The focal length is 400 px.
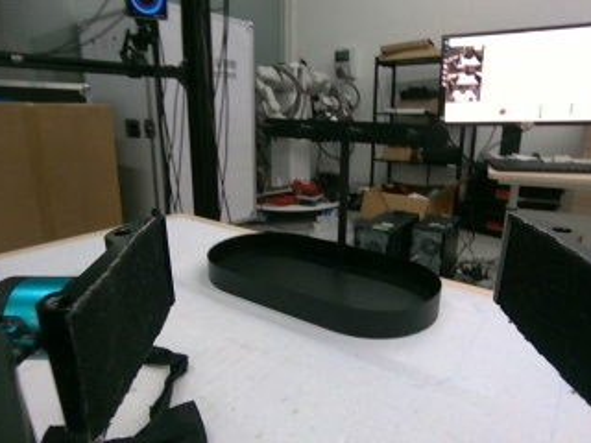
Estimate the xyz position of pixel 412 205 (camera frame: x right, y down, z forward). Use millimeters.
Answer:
(777, -104, 2667)

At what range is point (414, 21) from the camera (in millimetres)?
3101

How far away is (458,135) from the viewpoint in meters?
3.151

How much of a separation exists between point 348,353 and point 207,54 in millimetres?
1385

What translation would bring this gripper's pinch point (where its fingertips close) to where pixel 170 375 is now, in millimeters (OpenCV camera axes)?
(-104, 113, 197)

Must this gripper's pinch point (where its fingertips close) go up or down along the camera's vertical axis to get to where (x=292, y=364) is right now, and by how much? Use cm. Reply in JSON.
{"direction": "down", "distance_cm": 11.5}

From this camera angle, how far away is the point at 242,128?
8.589 feet

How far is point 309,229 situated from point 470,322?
253.9 centimetres

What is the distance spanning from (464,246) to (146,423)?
8.455ft

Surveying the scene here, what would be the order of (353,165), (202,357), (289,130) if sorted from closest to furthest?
1. (202,357)
2. (289,130)
3. (353,165)

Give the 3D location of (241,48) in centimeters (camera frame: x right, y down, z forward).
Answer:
(-33.9, -107.7, 249.3)

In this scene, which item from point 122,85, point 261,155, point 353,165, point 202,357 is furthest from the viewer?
point 353,165

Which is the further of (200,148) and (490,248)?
(490,248)

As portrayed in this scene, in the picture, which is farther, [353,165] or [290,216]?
[353,165]

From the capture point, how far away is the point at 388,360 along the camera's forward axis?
34.3 cm

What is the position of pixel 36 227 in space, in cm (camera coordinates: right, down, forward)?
(-117.0, 2.9, 178.8)

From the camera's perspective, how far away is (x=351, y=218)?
3.251m

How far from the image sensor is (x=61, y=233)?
187.1 centimetres

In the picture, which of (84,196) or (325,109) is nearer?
(84,196)

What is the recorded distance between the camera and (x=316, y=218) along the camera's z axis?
10.529 ft

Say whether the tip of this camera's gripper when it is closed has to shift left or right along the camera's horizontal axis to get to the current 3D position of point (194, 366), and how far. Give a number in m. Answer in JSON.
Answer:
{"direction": "left", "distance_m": 0.092}

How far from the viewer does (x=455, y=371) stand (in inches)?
12.95

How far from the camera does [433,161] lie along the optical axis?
309.8 cm

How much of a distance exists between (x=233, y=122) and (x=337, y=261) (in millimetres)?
2169

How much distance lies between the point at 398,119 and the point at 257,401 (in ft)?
11.267

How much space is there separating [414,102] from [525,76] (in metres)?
1.692

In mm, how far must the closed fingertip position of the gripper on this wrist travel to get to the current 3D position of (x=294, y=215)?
3184
